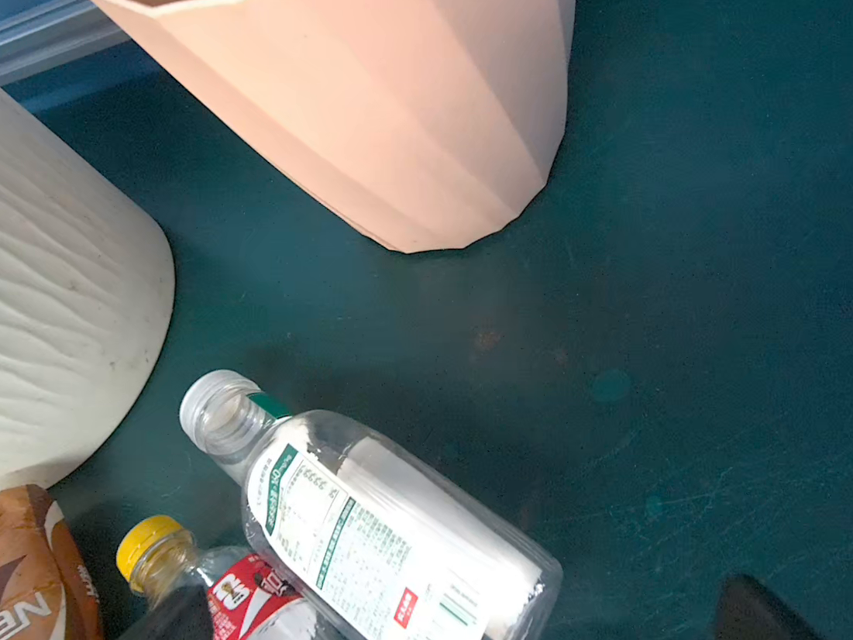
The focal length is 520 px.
Is the Nescafe bottle seen at x=15, y=610's pixel column index in the image lower than the red-labelled yellow-capped bottle seen at x=264, y=633's? -> yes
If a robot told to pick up whichever of the white-labelled bottle seen at x=392, y=553 or the Nescafe bottle seen at x=15, y=610 is on the left grabbed the wrong one, which did it grab? -> the white-labelled bottle
Would the red-labelled yellow-capped bottle seen at x=264, y=633 be cut away before the middle if you cropped the photo bit by bit from its left side? -> yes
